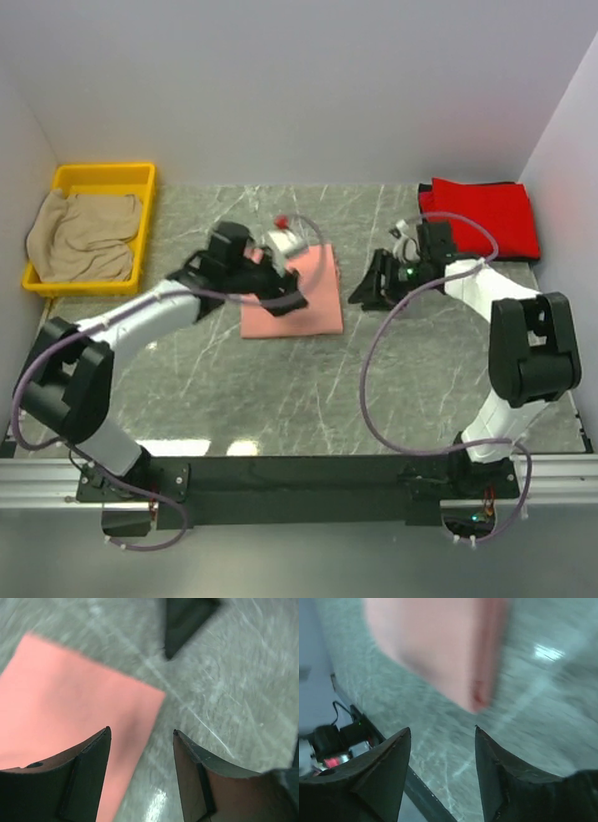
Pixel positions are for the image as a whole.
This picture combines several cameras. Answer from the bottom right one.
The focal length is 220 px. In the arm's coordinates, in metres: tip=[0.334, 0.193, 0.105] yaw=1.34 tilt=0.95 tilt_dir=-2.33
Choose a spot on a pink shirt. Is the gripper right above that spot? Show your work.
Pink shirt: pixel (434, 635)
Going straight down, the gripper lands at: (514, 701)
Gap right in the image ≈ -0.084 m
Gap up in the image ≈ 0.050 m
Image right, in the arm's axes = (cos(yaw), sin(yaw)) = (cos(1.34), sin(1.34)) = (0.229, 0.973)
Image up, in the arm's axes = (-sin(yaw), cos(yaw)) = (-0.973, 0.229)
Move = gap right × image right + gap up × image up = -0.084 × (0.229, 0.973) + 0.050 × (-0.973, 0.229) = (-0.068, -0.070) m
Goal = tip + move = (0.334, 0.193) + (-0.068, -0.070) = (0.266, 0.123) m
Length of the move = √((-0.068)² + (-0.070)²) = 0.098 m
Lined up (within 0.02 m)? 0.098 ≥ 0.02, so no
